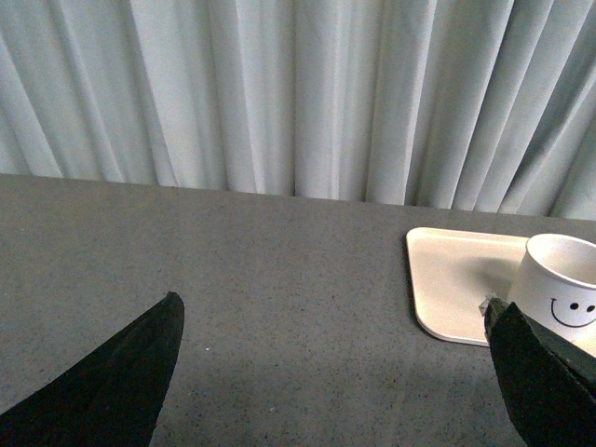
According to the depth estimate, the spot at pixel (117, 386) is 7.1 cm from the camera.
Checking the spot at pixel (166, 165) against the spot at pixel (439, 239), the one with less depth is the spot at pixel (439, 239).
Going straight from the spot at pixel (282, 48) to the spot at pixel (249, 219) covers 27.3 cm.
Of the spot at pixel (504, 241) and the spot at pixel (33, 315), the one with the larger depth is the spot at pixel (504, 241).
